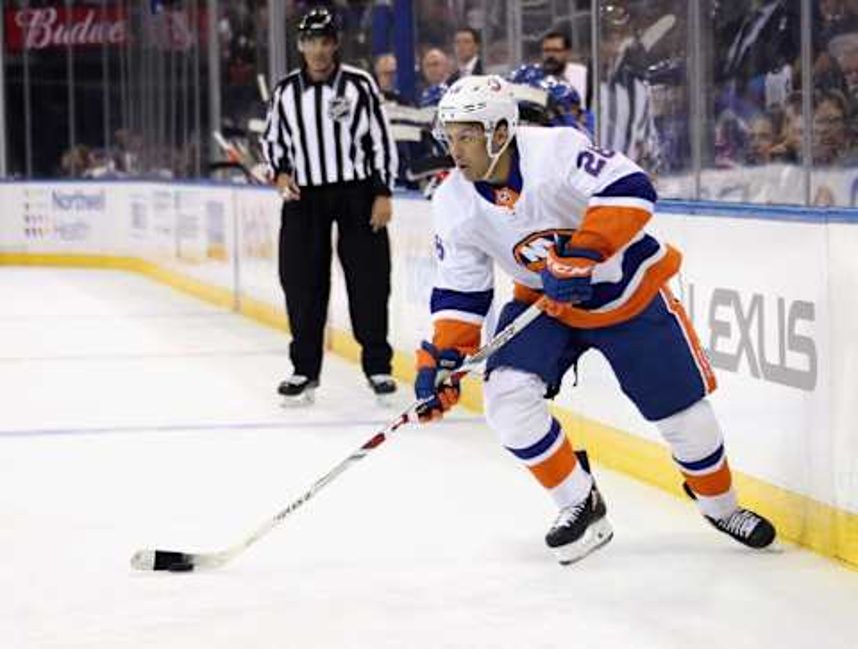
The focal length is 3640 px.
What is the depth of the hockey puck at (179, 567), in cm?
670.5
